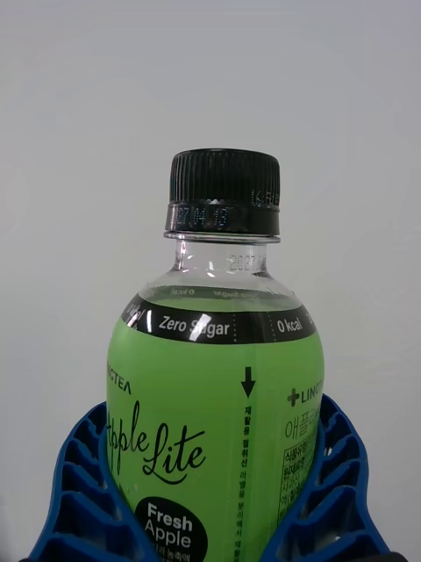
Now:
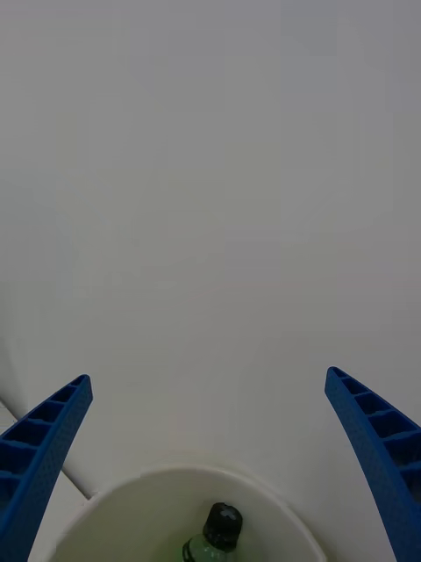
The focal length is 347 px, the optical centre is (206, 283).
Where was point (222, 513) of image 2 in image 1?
out of view
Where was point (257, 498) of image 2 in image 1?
out of view
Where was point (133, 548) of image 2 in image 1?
out of view
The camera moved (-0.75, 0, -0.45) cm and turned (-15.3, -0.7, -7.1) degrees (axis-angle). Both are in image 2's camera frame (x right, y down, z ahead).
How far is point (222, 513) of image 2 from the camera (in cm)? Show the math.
Same point in image 1: out of view, so can't triangulate
Depth ≈ 30.4 cm
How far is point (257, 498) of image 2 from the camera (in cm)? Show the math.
Same point in image 1: out of view, so can't triangulate
Depth ≈ 30.0 cm
